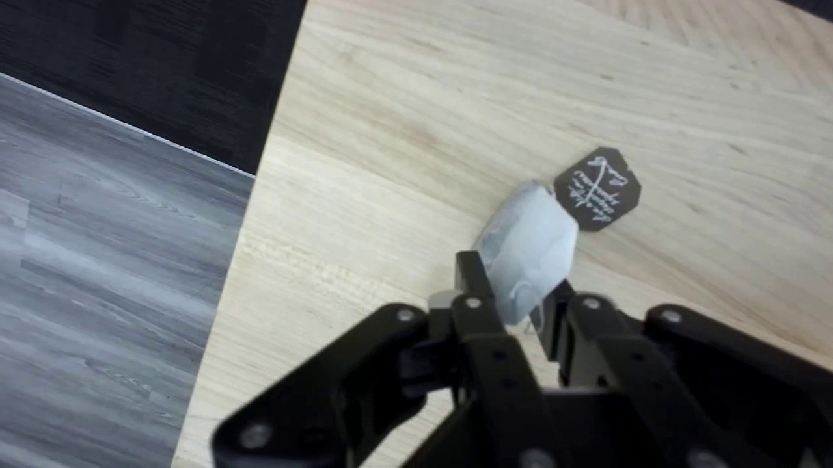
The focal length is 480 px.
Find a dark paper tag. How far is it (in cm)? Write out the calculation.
Position in the image: (598, 189)
Endpoints: (578, 161), (618, 218)
Span in the image = sqrt((618 - 578)**2 + (218 - 161)**2) = 70 px
Physical span ~ 2.7 cm
Distance from the camera = focal length * physical span / span in the image = 480 * 2.7 / 70 = 18.5 cm
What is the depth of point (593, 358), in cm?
10.8
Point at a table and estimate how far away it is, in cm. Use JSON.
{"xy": [364, 117], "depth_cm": 18.5}
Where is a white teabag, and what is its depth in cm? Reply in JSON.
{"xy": [537, 234], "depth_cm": 15.1}
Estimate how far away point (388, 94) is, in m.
0.182
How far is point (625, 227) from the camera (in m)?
0.187
